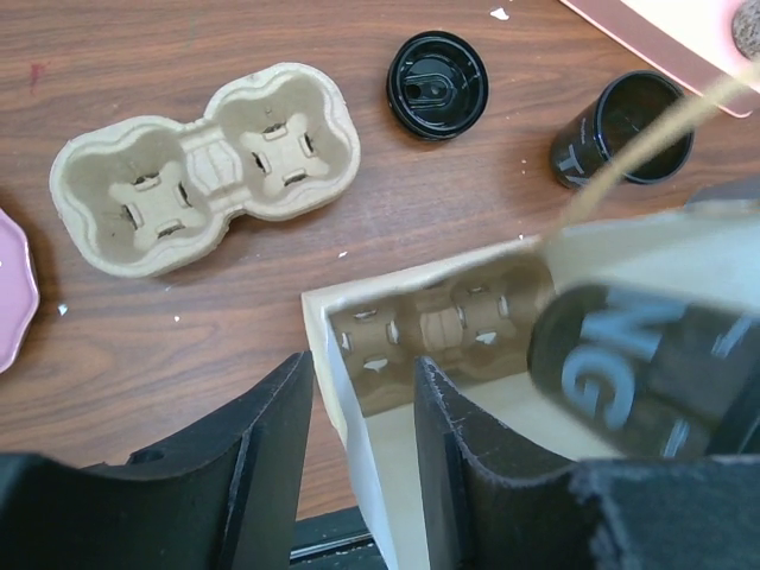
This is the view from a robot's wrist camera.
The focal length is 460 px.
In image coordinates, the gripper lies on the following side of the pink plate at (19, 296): right.
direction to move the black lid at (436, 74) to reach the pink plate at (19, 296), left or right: left
